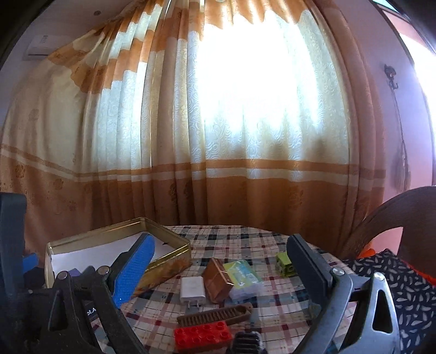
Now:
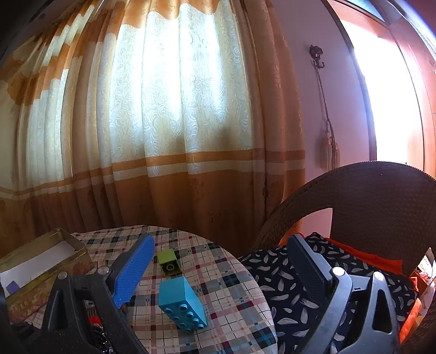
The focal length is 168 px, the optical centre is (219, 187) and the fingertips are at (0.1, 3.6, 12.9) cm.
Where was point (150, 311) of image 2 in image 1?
[277, 312]
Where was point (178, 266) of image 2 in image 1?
[294, 268]
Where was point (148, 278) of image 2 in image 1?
[266, 279]
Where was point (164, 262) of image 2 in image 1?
[287, 263]
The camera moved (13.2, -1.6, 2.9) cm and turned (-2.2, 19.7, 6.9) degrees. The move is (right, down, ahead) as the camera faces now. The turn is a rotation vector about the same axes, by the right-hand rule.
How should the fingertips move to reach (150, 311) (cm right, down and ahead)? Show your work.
In image 1: (277, 312)
Lens distortion: too large to triangulate
Depth ≈ 17.1 cm
Right of the camera ≈ -9.7 cm
Down from the camera ≈ 17.3 cm
From the fingertips = (right, down, depth) - fingertips = (-9.7, 17.3, 17.1) - (0.1, 3.6, 12.9) = (-9.8, 13.7, 4.2) cm
Between the fingers? no
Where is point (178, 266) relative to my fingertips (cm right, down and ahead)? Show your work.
In image 1: (294, 268)
Lens distortion: too large to triangulate
Depth ≈ 25.9 cm
Right of the camera ≈ -7.1 cm
Down from the camera ≈ 13.4 cm
From the fingertips = (right, down, depth) - fingertips = (-7.1, 13.4, 25.9) - (0.1, 3.6, 12.9) = (-7.2, 9.8, 13.0) cm
Between the fingers? no
